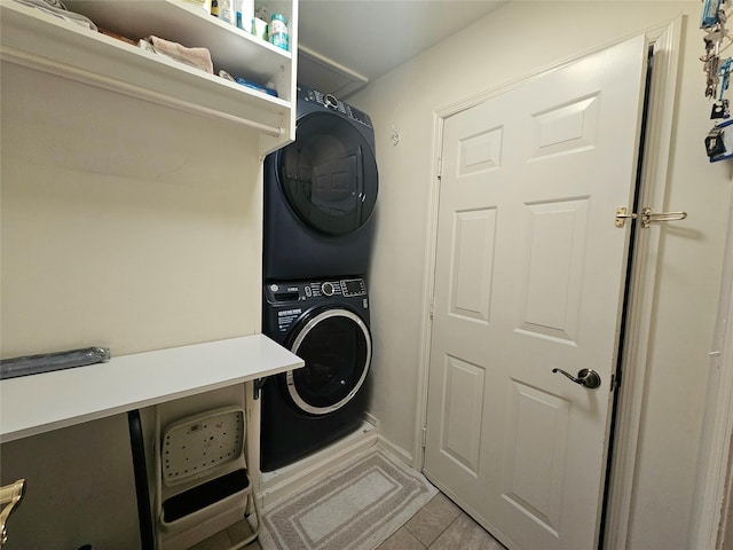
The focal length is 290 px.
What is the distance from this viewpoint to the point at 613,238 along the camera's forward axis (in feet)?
3.26

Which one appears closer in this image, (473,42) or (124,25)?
(124,25)

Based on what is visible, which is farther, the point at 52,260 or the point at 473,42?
the point at 473,42

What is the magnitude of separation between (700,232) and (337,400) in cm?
169

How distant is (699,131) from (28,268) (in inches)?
82.1

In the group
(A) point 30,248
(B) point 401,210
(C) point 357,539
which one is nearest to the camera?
(A) point 30,248

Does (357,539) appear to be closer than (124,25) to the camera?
No

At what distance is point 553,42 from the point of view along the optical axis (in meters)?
1.17

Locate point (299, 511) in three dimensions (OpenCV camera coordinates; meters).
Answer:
(-0.33, 1.17, 1.44)

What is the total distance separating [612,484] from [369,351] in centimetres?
119

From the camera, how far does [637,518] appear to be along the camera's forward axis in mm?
1017

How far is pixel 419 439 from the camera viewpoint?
168cm

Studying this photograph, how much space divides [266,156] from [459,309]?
3.92ft

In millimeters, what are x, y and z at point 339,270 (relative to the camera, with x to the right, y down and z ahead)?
(-163, -24, 1750)

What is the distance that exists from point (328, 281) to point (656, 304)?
1.40 meters

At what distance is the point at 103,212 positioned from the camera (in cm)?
98

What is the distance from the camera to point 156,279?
1.09m

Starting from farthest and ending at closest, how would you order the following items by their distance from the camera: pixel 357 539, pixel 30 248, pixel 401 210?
pixel 401 210, pixel 357 539, pixel 30 248

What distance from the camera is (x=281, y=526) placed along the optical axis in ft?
4.44

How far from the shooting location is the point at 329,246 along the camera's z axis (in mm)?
1654

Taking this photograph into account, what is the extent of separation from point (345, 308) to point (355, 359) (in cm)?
35

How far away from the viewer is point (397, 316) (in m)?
1.82

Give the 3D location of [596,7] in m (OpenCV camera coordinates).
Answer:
(0.84, -0.98, 1.06)
